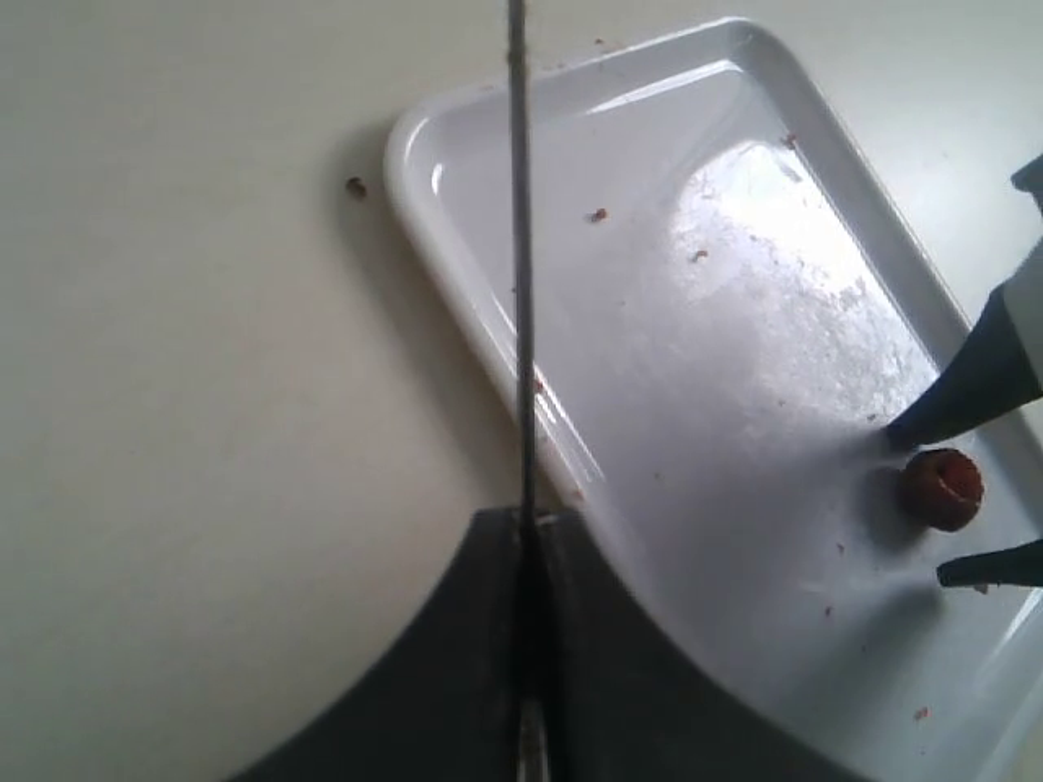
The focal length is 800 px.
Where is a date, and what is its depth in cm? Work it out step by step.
Pixel: (944, 487)
Edges: (917, 518), (967, 458)
Size in the image = √((967 − 917)² + (518 − 458)²) = 78 px
Actual size ≈ 2.6 cm
Depth = focal length × actual size ÷ size in the image = 800 × 2.6 ÷ 78 = 26.7 cm
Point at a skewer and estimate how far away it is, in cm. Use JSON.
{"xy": [522, 259], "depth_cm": 23.4}
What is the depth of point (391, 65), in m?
0.243
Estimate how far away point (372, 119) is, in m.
0.234
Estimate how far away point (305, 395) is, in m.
0.198
